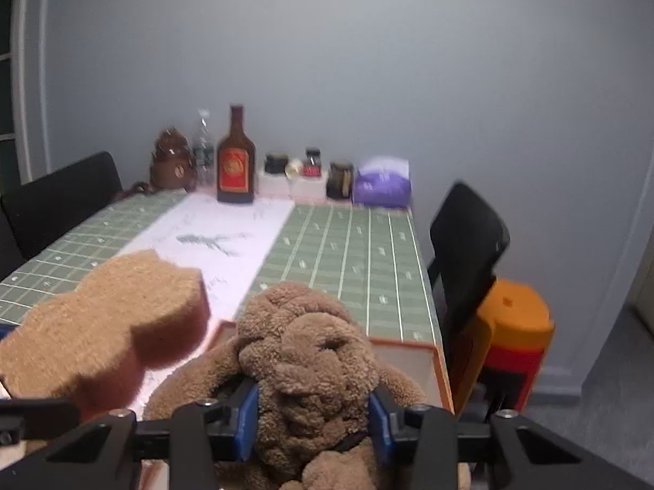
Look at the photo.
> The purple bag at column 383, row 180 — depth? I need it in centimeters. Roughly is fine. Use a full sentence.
Measured from the camera, the purple bag at column 383, row 180 is 102 centimeters away.
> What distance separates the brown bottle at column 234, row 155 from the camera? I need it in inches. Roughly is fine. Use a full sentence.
The brown bottle at column 234, row 155 is at a depth of 37 inches.
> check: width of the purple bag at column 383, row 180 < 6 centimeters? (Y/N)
N
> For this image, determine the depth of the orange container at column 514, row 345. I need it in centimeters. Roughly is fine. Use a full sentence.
The estimated depth of the orange container at column 514, row 345 from the camera is 93 centimeters.
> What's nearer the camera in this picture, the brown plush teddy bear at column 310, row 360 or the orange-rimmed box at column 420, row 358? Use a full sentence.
Of the orange-rimmed box at column 420, row 358 and the brown plush teddy bear at column 310, row 360, the one nearer the lens is the brown plush teddy bear.
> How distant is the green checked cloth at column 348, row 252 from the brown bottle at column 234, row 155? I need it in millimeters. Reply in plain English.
Straight-line distance, the brown bottle at column 234, row 155 to the green checked cloth at column 348, row 252: 395 millimeters.
